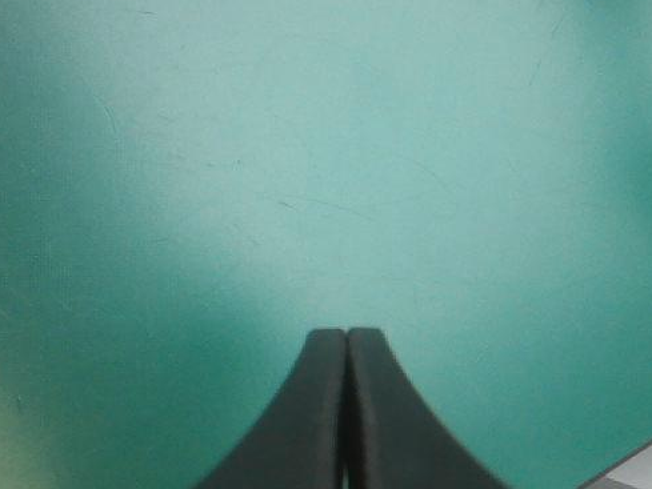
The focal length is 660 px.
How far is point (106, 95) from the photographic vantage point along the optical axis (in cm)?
33.0

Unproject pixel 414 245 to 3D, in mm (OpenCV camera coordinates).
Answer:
(47, 1, 348)

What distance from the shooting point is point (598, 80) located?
0.38m

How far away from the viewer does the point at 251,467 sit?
0.250ft

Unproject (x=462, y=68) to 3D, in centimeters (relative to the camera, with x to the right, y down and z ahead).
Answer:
(7.6, -9.9, 36.2)

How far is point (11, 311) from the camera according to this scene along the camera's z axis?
31.4 centimetres

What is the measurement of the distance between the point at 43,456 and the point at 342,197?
184 millimetres

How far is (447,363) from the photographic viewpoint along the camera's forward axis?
0.34 metres

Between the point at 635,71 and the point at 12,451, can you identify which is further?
the point at 635,71

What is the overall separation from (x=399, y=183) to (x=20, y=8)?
209mm

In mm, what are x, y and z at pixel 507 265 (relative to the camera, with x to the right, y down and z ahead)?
(98, 11, 355)

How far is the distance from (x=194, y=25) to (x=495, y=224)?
7.55 inches

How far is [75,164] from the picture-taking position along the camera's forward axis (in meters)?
0.32

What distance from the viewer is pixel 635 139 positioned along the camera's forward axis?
0.38 m

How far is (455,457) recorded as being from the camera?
0.08m

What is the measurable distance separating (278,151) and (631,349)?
220 mm

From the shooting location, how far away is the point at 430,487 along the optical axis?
2.82 inches

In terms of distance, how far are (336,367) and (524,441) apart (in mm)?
280

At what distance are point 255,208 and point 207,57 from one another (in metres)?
0.08
